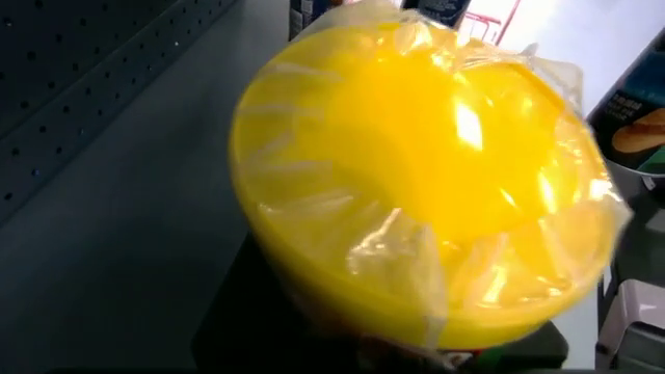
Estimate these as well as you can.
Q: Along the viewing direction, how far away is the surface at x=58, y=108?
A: ~0.268 metres.
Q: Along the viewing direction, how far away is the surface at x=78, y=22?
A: ~0.265 metres.
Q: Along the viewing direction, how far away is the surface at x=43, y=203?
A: ~0.261 metres.
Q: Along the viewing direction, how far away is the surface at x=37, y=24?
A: ~0.238 metres.
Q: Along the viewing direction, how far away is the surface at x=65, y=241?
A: ~0.246 metres.
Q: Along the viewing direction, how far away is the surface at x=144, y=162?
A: ~0.293 metres.
